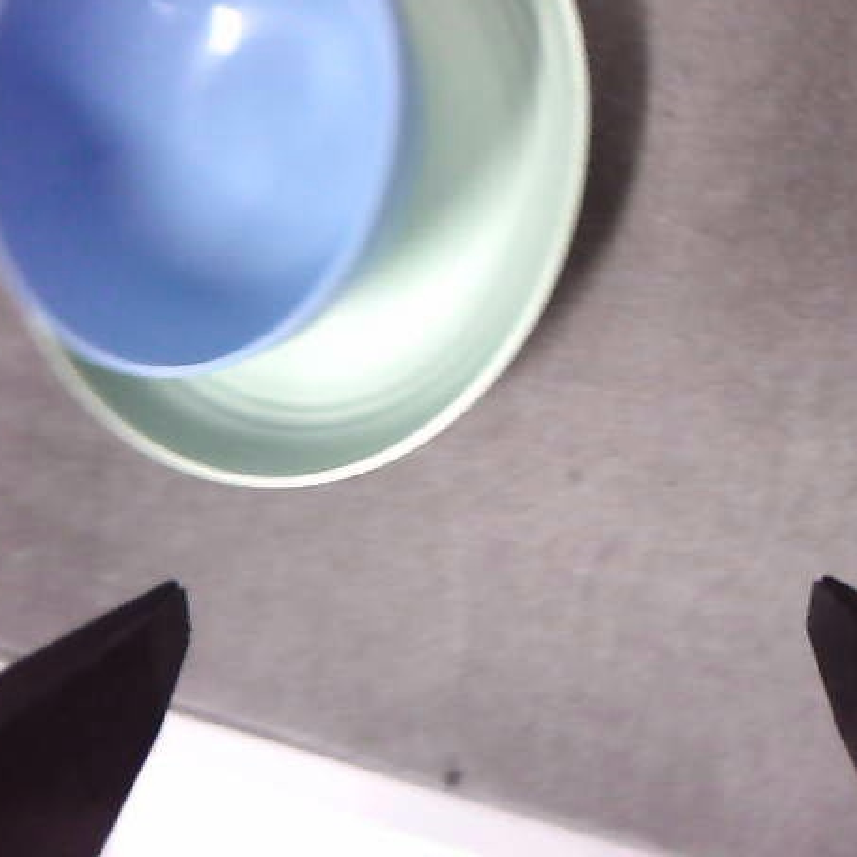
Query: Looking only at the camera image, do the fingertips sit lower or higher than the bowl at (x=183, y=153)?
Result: lower
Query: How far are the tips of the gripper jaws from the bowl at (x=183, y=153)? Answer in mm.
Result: 217 millimetres
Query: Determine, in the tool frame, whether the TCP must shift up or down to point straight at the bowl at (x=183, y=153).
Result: up
